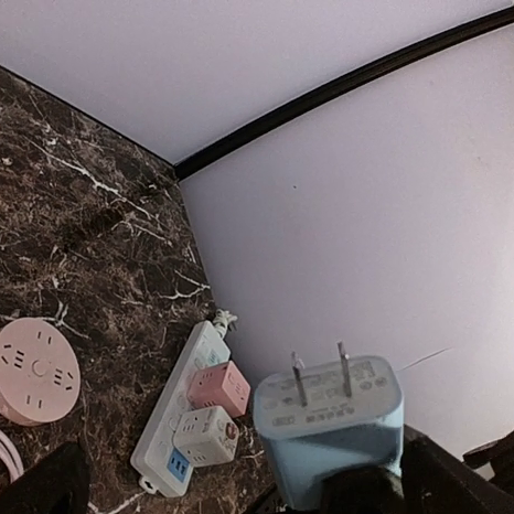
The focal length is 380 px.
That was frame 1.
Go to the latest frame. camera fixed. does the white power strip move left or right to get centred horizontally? Right
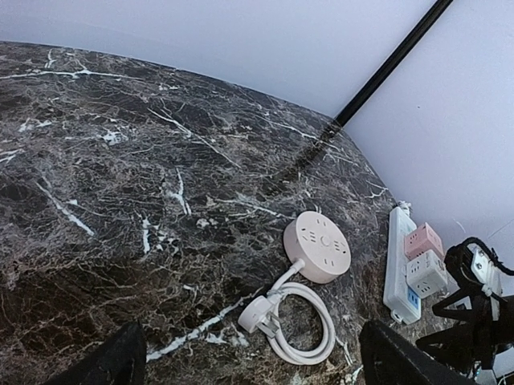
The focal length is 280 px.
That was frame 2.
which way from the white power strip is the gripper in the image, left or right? Left
